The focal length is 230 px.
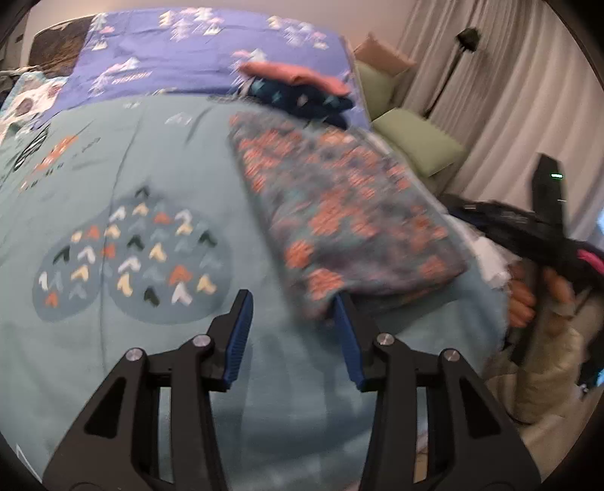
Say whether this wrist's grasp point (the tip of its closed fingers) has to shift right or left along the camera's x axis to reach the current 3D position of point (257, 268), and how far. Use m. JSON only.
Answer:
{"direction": "left", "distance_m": 0.024}

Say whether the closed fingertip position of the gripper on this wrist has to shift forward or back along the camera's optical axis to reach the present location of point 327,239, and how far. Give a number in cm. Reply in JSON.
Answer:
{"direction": "forward", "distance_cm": 2.2}

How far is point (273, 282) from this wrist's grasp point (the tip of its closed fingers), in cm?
3.0

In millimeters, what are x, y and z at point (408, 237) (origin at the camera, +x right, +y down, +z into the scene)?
(110, -1, 200)

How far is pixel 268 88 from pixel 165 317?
1.731 feet

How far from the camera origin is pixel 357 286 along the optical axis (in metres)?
0.132

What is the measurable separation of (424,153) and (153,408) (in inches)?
48.76

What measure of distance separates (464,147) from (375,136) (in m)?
0.590

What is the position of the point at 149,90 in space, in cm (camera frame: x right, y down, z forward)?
(-47.9, -49.8, 55.0)

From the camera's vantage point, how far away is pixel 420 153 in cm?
96.9

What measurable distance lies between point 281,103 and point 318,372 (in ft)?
1.636

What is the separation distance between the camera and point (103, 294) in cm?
10.6

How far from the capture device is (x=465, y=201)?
195 mm

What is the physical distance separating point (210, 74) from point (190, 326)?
3.011 ft

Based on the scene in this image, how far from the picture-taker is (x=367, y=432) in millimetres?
98

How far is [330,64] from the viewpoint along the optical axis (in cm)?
100.5

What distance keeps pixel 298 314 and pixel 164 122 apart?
342 mm

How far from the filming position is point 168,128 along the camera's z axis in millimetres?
277

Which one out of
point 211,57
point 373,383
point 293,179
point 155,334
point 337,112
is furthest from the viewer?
point 211,57

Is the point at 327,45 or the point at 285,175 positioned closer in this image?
the point at 285,175

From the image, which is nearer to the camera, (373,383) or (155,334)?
(373,383)

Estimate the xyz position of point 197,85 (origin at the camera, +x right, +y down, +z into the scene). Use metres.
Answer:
(-0.328, -0.530, 0.629)

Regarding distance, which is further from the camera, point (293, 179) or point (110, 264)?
point (293, 179)

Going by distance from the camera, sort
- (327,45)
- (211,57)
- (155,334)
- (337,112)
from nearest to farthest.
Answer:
(155,334)
(337,112)
(211,57)
(327,45)

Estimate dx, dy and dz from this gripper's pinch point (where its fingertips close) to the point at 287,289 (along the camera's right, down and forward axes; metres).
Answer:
(-0.003, 0.000, 0.026)

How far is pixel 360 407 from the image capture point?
110 mm

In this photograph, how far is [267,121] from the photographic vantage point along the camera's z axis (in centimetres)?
30.7
